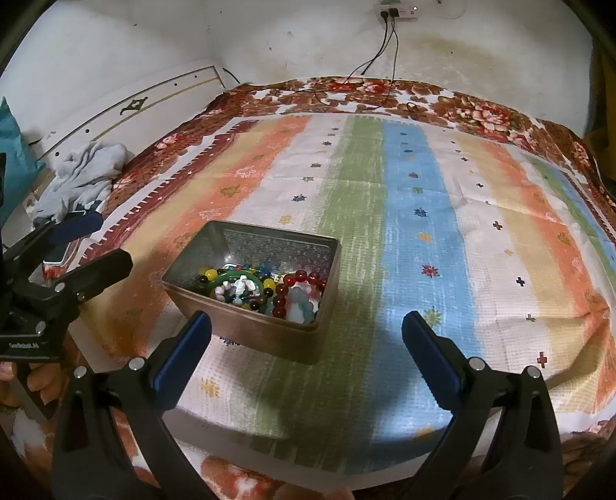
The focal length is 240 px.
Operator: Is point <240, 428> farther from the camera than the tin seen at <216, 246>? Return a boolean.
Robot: false
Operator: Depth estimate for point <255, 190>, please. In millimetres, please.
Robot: 396 millimetres
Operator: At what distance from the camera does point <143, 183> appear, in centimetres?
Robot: 48.1 centimetres
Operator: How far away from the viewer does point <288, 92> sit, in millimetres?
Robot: 878 millimetres
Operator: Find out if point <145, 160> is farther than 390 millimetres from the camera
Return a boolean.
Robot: true
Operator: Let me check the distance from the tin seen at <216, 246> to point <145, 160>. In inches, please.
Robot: 24.1 inches
